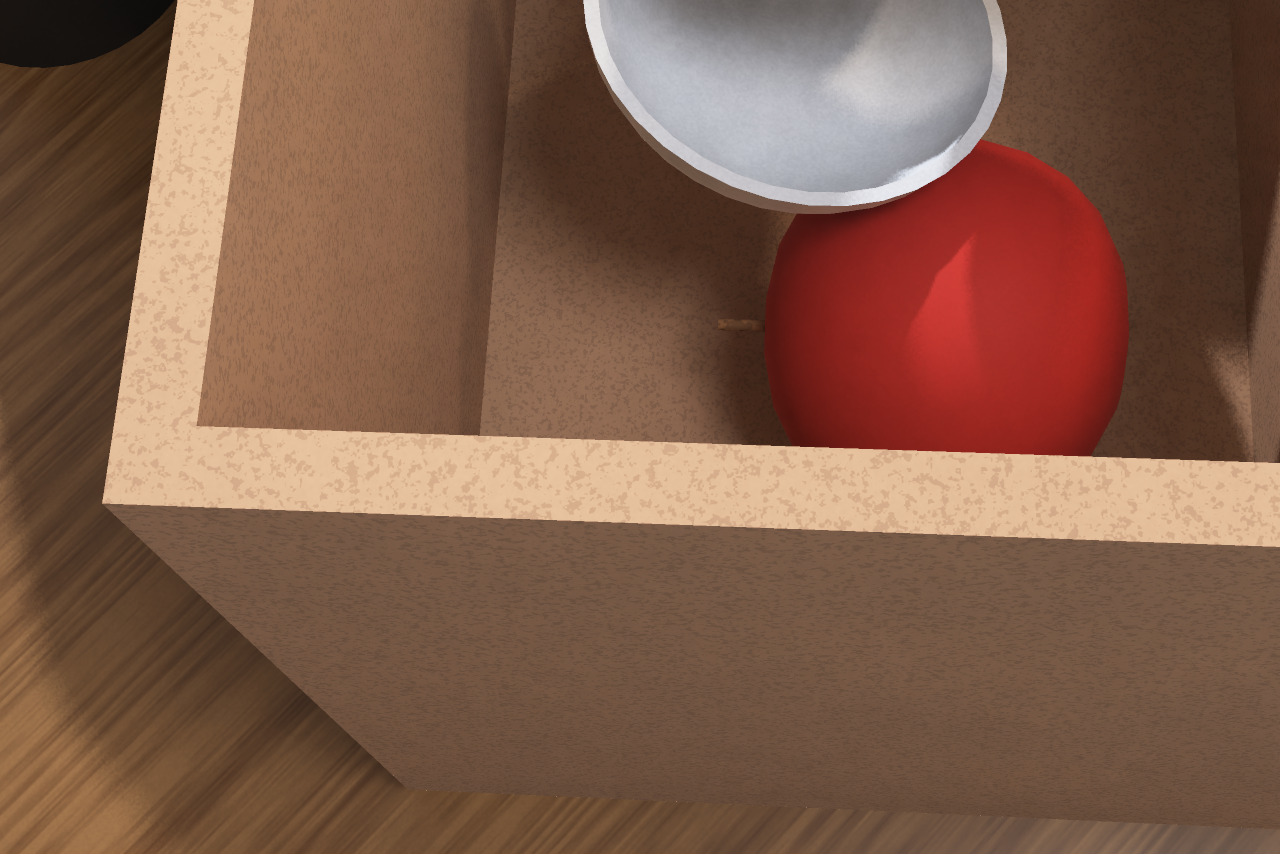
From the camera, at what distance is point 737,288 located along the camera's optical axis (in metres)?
0.466

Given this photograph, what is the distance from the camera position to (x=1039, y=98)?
1.570 ft

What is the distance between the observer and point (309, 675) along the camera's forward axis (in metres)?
0.316

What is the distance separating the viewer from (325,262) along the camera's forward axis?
29.2 centimetres

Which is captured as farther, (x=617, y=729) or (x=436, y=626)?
(x=617, y=729)

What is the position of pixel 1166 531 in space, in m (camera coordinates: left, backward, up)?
(-0.060, -0.218, -0.012)

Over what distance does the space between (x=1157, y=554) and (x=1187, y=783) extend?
0.538ft

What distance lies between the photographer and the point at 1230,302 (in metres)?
0.458

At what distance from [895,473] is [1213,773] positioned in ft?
0.550

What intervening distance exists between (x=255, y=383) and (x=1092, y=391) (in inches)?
7.63

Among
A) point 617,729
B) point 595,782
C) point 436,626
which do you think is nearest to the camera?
point 436,626

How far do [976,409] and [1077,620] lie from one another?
0.128m

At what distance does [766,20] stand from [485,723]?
160 millimetres

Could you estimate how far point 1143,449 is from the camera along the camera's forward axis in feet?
1.468

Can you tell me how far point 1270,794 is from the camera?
377 millimetres

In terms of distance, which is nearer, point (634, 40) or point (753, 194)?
point (753, 194)

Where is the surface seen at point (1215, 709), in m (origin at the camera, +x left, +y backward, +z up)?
(-0.090, -0.303, -0.044)

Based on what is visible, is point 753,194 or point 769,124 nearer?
point 753,194

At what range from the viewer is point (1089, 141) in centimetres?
47.4

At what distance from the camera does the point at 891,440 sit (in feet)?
1.263

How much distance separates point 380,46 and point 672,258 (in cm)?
15.3

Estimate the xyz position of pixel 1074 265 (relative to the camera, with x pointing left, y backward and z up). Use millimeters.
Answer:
(-86, -382, 32)

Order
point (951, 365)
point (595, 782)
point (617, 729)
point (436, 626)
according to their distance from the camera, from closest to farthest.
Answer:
point (436, 626) < point (617, 729) < point (951, 365) < point (595, 782)
